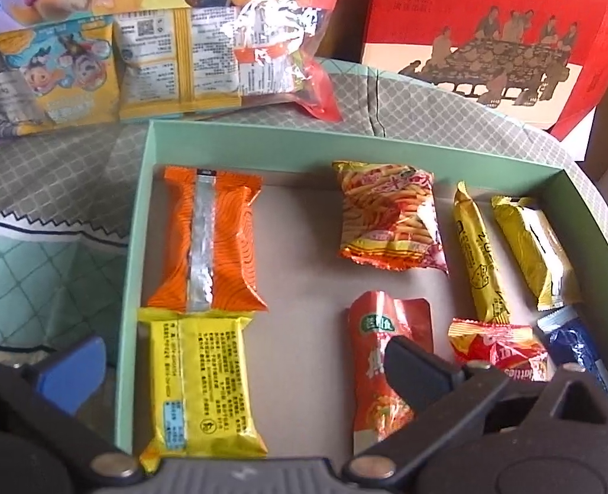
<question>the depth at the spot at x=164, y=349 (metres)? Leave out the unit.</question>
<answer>0.221</answer>
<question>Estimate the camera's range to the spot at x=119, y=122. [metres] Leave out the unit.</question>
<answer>0.342</answer>
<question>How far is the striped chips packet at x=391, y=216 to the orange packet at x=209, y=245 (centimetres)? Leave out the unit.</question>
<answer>12.0</answer>
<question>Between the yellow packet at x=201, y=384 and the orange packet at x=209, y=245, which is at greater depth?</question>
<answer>orange packet</answer>
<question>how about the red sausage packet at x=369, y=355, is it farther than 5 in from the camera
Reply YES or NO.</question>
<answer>YES.</answer>
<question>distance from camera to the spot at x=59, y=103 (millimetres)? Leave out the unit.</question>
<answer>304</answer>
